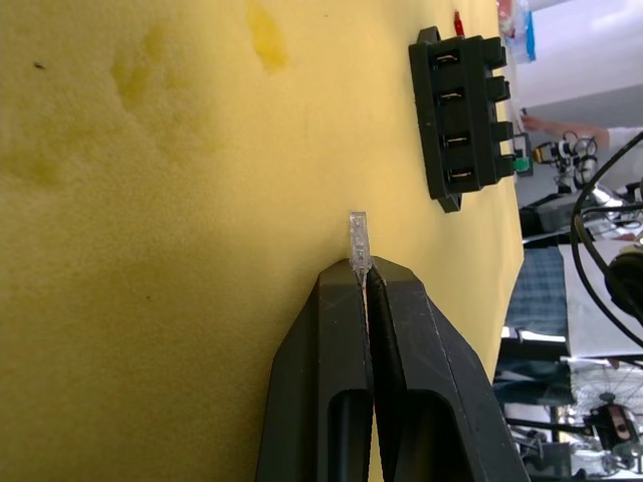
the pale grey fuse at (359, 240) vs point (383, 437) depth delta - 30 mm.
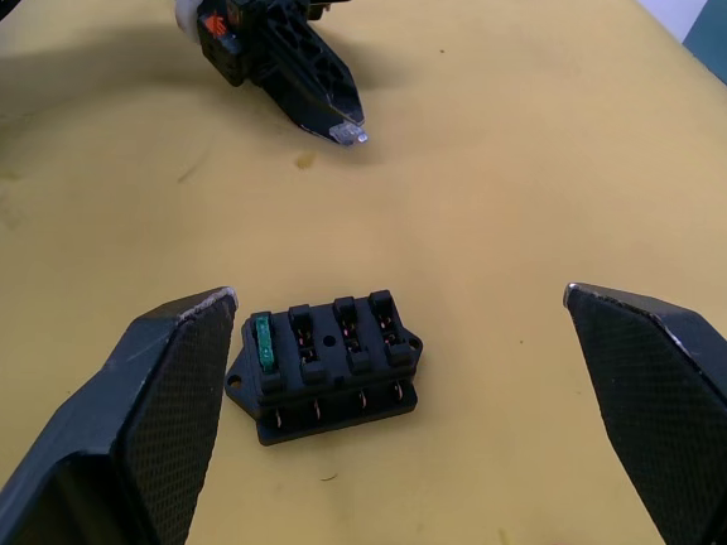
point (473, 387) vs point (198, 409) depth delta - 126 mm.
